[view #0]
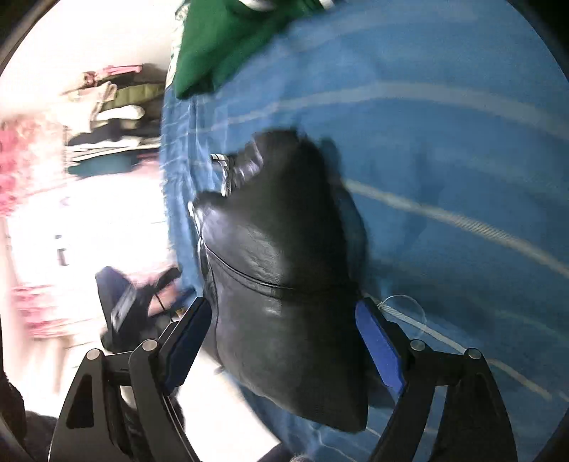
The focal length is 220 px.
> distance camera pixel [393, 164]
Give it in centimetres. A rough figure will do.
11
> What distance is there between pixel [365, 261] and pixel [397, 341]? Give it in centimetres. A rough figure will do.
7
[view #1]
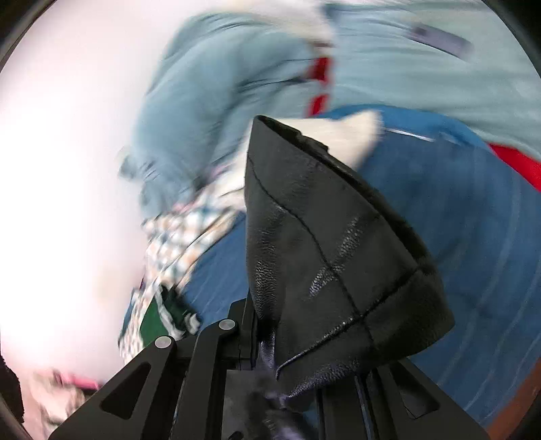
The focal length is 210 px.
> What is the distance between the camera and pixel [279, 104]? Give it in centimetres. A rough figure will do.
57
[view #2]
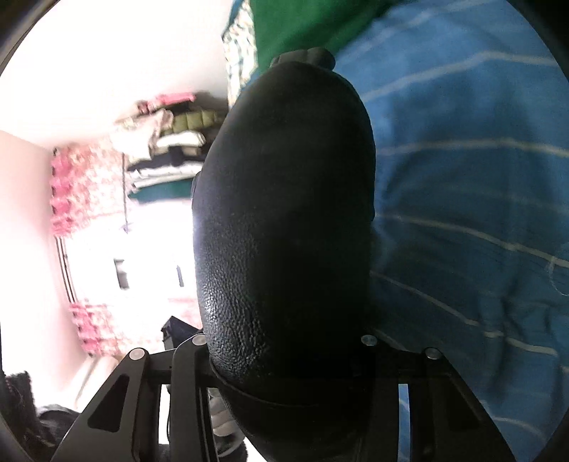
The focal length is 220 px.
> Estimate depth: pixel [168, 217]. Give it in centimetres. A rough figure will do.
181
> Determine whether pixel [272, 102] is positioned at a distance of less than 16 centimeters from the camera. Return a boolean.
True
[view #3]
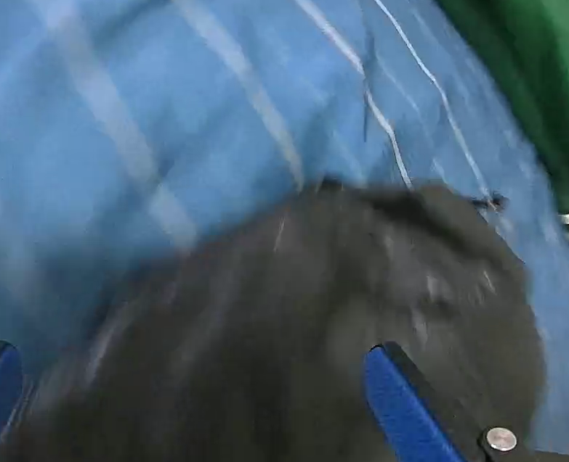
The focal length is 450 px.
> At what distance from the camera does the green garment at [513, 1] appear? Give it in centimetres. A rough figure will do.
30
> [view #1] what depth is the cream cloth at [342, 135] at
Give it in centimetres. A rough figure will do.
38
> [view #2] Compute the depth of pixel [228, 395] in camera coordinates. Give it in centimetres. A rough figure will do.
7
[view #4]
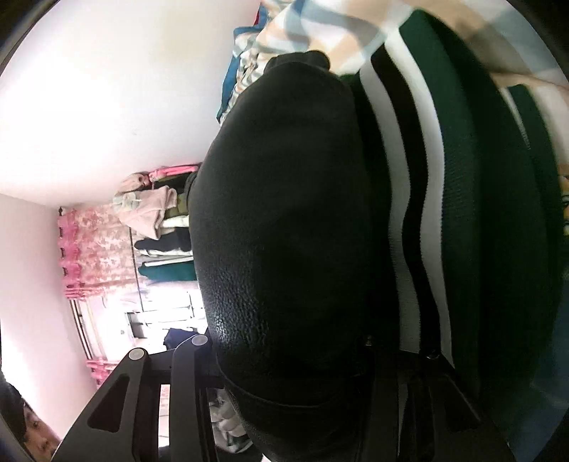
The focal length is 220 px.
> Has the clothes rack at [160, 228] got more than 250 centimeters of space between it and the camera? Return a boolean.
False
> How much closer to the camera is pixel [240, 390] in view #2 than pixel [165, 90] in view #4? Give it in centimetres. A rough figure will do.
66
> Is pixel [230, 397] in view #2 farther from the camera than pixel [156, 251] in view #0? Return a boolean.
False
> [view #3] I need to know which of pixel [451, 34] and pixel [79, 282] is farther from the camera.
pixel [451, 34]
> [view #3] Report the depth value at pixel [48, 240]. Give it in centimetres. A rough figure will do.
17
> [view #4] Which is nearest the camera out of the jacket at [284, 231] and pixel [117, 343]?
jacket at [284, 231]
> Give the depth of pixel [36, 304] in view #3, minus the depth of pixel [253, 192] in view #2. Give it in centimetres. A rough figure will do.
9
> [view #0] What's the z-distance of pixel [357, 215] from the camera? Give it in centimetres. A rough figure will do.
14
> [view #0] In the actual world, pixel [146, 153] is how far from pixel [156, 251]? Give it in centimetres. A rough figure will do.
99
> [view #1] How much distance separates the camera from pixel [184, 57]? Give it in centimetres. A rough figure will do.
48
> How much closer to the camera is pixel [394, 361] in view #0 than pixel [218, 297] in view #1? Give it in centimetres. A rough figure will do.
48
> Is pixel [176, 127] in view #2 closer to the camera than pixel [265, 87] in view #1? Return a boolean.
False
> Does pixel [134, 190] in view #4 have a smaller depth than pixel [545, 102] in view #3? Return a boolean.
False
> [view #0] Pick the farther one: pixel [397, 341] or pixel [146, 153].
pixel [146, 153]
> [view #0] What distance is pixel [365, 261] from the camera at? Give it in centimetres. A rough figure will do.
14
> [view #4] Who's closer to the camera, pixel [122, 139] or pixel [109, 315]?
pixel [122, 139]
